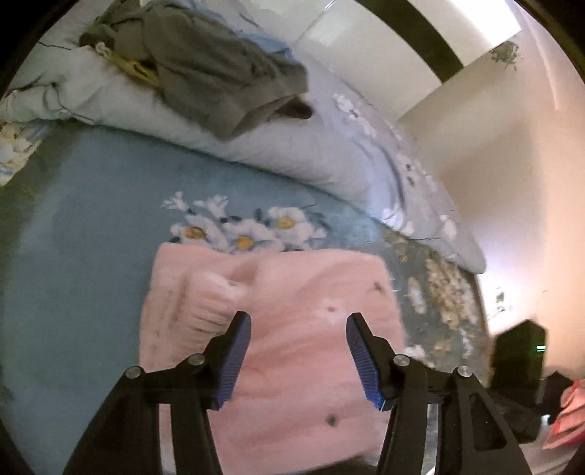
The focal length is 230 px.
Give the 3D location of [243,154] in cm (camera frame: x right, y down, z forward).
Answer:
(-7.7, -14.8, 30.3)

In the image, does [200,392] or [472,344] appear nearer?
[200,392]

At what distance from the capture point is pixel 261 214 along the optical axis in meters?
0.307

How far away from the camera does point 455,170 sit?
1.722 metres

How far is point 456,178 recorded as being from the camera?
5.614ft

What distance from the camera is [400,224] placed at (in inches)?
19.12

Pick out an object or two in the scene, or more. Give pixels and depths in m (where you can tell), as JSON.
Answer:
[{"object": "puffy pale blue quilt", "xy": [311, 154], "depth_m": 0.357}, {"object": "ribbed cuff", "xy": [208, 300]}]

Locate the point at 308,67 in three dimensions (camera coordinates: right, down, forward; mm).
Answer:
(56, -800, 713)

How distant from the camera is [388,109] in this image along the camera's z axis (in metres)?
1.374

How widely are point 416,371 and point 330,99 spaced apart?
2.567 feet

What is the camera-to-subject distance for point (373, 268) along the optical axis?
0.817ft

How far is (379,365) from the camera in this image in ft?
0.238

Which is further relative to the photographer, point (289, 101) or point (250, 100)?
point (289, 101)

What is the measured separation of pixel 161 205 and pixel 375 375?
0.269 m

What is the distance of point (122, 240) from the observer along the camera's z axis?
188mm

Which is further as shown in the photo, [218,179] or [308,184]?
[308,184]

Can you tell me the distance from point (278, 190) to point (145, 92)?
0.265 meters

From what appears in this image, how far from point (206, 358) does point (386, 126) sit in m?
1.132
